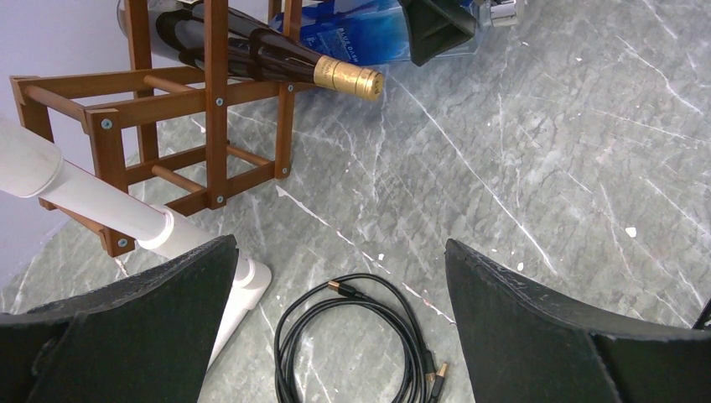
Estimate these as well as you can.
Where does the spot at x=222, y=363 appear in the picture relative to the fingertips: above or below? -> below
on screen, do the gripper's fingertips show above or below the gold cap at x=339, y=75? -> below
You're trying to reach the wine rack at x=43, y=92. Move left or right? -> left
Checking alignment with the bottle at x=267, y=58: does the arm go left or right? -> left
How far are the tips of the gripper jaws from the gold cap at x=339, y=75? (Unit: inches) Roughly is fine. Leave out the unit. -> 10
